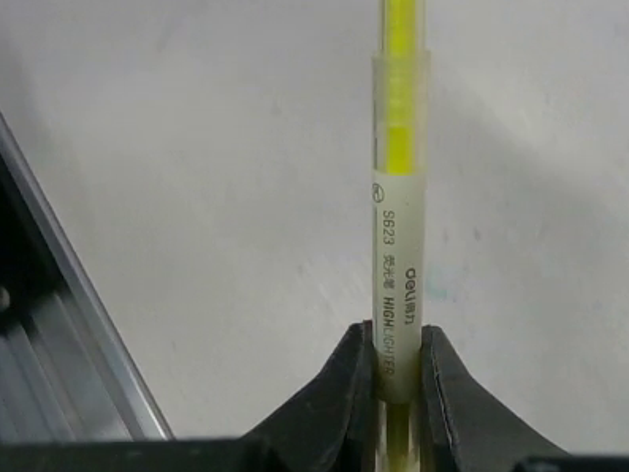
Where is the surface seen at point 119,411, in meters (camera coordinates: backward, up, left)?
(-0.348, -0.093, 0.103)

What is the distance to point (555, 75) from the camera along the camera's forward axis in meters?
0.289

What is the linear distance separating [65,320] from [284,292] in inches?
5.40

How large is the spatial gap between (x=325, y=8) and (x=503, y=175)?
144 mm

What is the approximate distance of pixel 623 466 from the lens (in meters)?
0.031

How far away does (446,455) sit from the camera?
7.4 cm

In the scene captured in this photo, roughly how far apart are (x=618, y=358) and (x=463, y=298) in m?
0.073

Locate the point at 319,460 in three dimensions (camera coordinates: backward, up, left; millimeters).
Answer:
(-73, -26, -1)

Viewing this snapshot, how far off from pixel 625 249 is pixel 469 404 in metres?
0.204

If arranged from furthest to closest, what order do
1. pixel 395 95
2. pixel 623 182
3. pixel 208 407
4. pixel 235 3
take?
pixel 235 3 → pixel 208 407 → pixel 623 182 → pixel 395 95

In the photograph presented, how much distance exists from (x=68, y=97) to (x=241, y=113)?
0.131 m

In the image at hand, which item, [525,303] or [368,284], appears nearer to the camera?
[525,303]

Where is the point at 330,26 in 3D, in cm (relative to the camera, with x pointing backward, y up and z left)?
(-34.9, 11.7, -0.9)

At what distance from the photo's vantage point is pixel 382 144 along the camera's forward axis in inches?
4.08

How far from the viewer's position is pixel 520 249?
28.0 centimetres

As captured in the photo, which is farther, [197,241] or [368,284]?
[197,241]

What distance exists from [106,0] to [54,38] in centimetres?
4.5

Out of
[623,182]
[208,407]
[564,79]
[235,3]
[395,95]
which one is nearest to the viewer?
[395,95]

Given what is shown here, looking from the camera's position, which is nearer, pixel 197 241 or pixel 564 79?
pixel 564 79

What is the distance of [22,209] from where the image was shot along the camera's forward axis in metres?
0.402

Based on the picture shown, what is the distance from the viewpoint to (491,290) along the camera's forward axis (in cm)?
28.1

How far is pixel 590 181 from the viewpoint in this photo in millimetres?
272

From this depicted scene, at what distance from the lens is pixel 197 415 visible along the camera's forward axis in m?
0.333
